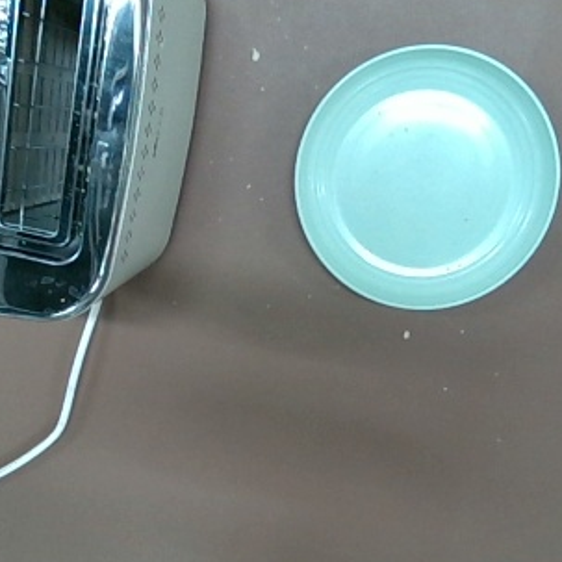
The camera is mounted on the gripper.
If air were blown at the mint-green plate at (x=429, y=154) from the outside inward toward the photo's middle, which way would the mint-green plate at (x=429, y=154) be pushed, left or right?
left

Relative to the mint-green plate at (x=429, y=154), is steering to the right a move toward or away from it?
toward

